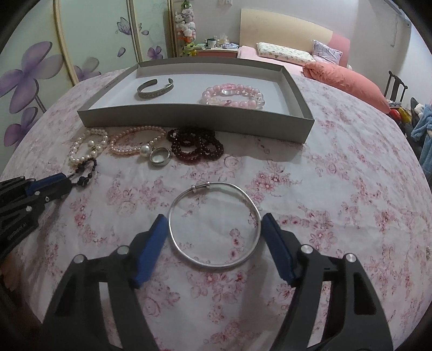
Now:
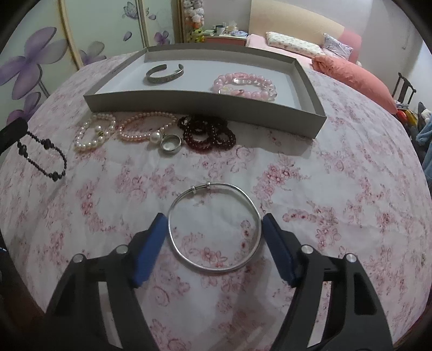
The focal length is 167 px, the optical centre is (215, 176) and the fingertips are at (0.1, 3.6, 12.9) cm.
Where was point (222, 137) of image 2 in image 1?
[210, 148]
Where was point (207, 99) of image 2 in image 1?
[195, 111]
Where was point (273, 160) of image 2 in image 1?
[262, 168]
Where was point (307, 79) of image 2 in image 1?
[295, 85]
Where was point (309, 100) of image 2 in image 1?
[297, 106]
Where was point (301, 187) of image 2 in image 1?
[292, 192]
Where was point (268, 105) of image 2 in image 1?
[256, 113]
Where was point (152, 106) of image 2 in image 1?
[143, 120]
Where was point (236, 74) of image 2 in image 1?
[224, 85]
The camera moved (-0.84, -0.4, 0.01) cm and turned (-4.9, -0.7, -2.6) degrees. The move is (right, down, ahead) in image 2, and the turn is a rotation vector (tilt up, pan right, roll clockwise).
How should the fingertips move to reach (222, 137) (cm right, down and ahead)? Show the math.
Match in image 1: (210, 148)
Lens distortion: small
Corrected for the turn = (210, 148) rotated by (4.9, 0.7, 2.6) degrees = (214, 133)
Parallax in x = 214 - 222 = -8 px, too small to triangulate
Depth by eye: about 16.1 cm
Right of the camera = (x - centre x) * depth / focal length = (222 - 215) * 16.1 / 167 = 0.7 cm
Down from the camera = (y - centre y) * depth / focal length = (137 - 176) * 16.1 / 167 = -3.8 cm
From the fingertips = (right, down, depth) - fingertips = (0.7, -3.8, 16.1) - (0.1, 3.6, 12.9) = (0.6, -7.4, 3.2) cm
Between the fingers? no
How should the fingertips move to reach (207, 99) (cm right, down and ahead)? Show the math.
Match in image 1: (195, 111)
Lens distortion: small
Corrected for the turn = (195, 111) rotated by (4.9, 0.7, 2.6) degrees = (200, 93)
Parallax in x = 200 - 207 = -7 px, too small to triangulate
Depth by eye: about 15.4 cm
Right of the camera: about -0.8 cm
Down from the camera: about -7.7 cm
From the fingertips = (right, down, depth) - fingertips = (-0.8, -7.7, 15.4) - (0.1, 3.6, 12.9) = (-0.9, -11.3, 2.5) cm
Between the fingers? no
